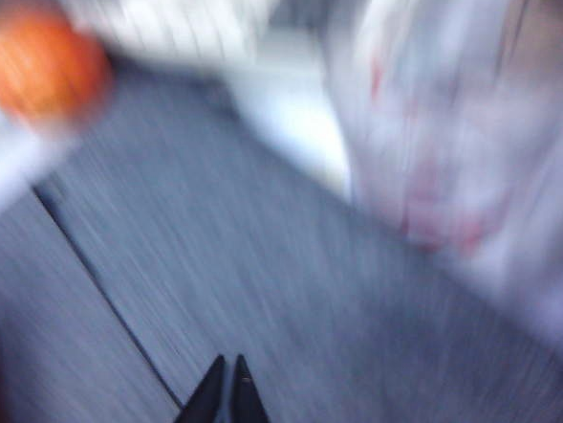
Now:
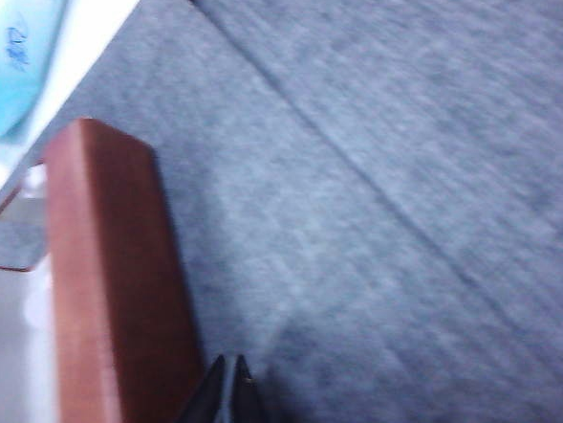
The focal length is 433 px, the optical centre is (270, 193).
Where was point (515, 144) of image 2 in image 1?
[215, 325]
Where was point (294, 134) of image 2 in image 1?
[102, 310]
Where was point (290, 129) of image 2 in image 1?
[99, 306]
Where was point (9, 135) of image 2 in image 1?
out of view
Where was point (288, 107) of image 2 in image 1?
[100, 290]
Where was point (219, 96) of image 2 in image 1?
[54, 276]
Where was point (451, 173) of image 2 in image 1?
[185, 341]
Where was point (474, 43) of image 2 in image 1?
[203, 263]
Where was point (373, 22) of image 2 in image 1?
[156, 241]
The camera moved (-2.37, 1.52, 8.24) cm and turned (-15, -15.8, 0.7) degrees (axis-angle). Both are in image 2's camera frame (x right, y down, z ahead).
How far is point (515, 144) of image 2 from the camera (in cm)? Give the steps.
Match in image 1: (215, 325)
Lens distortion: small
Corrected for the turn = (215, 325) rotated by (15, 15.8, -0.7) degrees = (337, 207)
Disparity in x = 337 - 515 = -178 px
Pixels from centre = 337 - 270 = 67 px
Depth = (focal length * move right - pixels from centre * move ahead) / disparity = (433 * (-2.37) - 67 * 8.24) / (-178) = (-1026.21 - 552.08) / (-178) = -1578.29 / (-178) = 8.9 cm
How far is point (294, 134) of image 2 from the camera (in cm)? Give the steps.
Match in image 1: (102, 310)
Lens distortion: small
Corrected for the turn = (102, 310) rotated by (15, 15.8, -0.7) degrees = (233, 191)
Disparity in x = 233 - 294 = -61 px
Pixels from centre = 233 - 270 = -37 px
Depth = (focal length * move right - pixels from centre * move ahead) / disparity = (433 * (-2.37) - (-37) * 8.24) / (-61) = (-1026.21 - (-304.88)) / (-61) = -721.33 / (-61) = 11.8 cm
